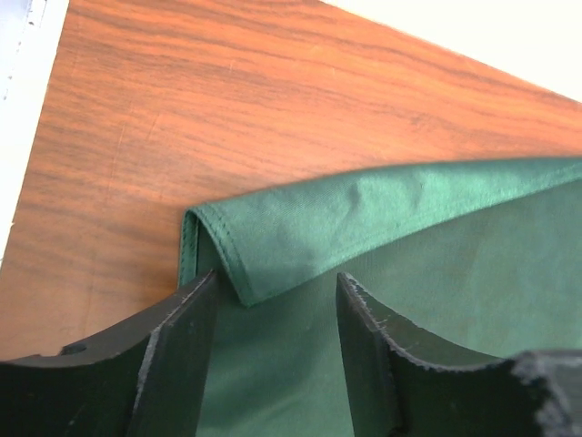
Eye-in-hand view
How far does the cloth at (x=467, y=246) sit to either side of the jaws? right by 4.0in
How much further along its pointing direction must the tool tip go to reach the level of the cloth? 1.4in
